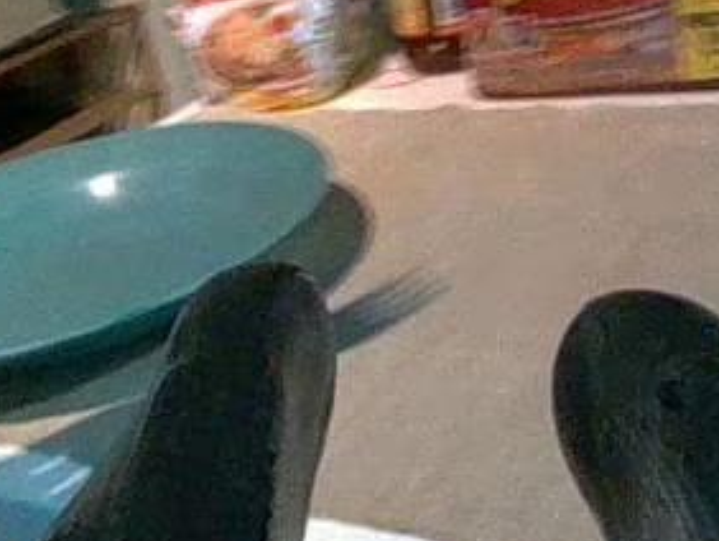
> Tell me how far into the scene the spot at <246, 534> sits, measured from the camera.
0.063 m
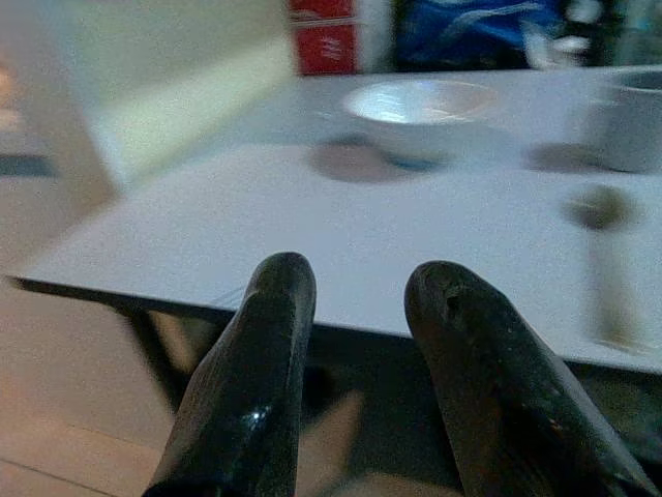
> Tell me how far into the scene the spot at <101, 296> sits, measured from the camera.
0.318 m
